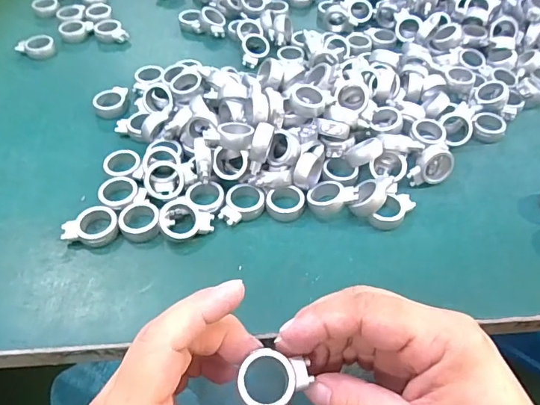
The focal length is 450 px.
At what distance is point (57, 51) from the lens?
0.429 meters

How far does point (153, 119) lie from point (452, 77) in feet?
0.795

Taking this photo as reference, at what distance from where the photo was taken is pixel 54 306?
25.8 cm

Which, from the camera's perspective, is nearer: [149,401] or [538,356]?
[149,401]

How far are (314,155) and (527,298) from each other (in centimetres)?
15.8

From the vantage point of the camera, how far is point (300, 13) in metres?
0.478

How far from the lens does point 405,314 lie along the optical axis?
7.11 inches

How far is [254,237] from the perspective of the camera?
289 mm

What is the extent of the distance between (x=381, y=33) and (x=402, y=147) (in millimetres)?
171

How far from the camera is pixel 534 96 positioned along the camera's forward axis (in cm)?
35.9

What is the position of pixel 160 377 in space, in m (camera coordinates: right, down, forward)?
(-0.040, 0.065, 0.168)

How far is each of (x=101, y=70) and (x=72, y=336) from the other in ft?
0.850

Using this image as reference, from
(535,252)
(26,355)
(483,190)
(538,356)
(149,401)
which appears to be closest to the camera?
(149,401)

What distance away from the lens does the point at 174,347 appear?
0.558 ft

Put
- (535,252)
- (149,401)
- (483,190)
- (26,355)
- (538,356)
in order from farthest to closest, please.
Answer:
(538,356) > (483,190) > (535,252) > (26,355) > (149,401)

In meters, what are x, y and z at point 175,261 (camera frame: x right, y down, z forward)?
(-0.058, 0.037, 0.280)

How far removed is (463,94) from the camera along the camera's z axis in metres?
0.370

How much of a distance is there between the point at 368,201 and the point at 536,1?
288 mm

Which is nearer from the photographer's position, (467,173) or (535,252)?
(535,252)

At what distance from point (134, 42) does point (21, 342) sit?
0.991 ft

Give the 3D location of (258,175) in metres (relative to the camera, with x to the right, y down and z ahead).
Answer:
(-0.008, -0.018, 0.301)

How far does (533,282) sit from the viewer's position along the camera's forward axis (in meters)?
0.267
